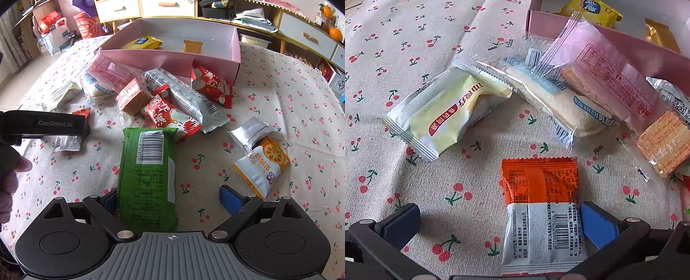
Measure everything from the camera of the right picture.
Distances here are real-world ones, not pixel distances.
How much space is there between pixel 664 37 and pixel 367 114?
0.327 meters

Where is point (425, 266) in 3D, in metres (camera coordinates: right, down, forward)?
(-0.053, 0.074, 0.128)

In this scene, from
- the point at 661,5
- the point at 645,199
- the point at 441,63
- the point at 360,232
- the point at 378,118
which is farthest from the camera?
the point at 661,5

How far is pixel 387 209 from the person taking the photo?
14.3 cm

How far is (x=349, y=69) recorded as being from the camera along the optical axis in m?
0.211

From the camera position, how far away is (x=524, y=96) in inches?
7.14

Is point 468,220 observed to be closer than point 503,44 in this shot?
Yes

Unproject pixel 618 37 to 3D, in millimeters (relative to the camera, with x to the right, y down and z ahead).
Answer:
(85, -85, 187)

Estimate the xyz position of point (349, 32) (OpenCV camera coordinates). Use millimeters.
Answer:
(-207, -139, 246)

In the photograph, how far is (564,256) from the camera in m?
0.132

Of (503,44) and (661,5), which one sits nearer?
(503,44)

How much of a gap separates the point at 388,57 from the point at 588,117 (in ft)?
0.644

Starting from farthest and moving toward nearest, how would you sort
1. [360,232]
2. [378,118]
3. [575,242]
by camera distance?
[378,118]
[575,242]
[360,232]

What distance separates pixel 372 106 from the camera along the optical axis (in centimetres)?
18.7

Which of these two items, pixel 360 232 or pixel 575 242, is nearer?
pixel 360 232

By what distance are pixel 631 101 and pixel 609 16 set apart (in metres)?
0.134

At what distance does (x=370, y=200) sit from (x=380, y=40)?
0.605 feet

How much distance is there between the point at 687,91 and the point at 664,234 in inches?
7.57

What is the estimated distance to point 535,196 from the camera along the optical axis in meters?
0.148

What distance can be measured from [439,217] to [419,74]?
129 mm

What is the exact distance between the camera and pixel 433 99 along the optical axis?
0.573 ft

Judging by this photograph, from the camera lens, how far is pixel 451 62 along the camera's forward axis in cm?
21.8

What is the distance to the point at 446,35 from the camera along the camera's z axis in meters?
0.239
